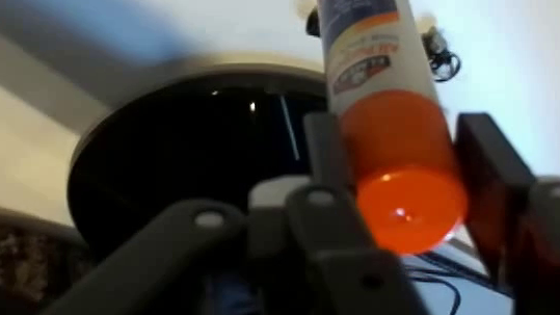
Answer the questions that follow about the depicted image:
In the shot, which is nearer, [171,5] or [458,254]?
[171,5]

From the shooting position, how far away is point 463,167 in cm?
16.5

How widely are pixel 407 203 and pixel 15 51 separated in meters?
0.260

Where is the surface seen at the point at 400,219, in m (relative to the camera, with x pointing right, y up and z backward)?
(0.024, -0.012, -0.158)

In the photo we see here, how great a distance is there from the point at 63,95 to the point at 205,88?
0.241ft

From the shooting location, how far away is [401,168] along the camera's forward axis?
153 millimetres

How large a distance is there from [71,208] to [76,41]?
0.119 meters

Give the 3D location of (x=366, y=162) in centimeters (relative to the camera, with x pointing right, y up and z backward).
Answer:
(1.7, -0.1, -15.7)

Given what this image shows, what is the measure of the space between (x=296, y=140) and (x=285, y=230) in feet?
0.921

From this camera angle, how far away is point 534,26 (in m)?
0.373

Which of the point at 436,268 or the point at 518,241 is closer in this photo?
the point at 518,241

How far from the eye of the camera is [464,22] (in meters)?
0.368

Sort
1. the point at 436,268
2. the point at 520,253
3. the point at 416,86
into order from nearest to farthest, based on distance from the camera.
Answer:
1. the point at 520,253
2. the point at 416,86
3. the point at 436,268

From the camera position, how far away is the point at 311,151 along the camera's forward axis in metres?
0.150

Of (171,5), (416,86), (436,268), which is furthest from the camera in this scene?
(436,268)

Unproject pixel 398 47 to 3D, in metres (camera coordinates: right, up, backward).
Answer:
(0.029, 0.027, -0.183)

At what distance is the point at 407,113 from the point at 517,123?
0.284 m

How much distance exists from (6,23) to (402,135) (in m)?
0.245

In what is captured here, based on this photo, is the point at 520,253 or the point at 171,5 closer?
the point at 520,253

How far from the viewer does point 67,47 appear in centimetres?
35.8

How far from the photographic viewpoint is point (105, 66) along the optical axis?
14.57 inches

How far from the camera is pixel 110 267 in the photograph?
110 millimetres

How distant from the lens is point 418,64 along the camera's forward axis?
0.182 meters
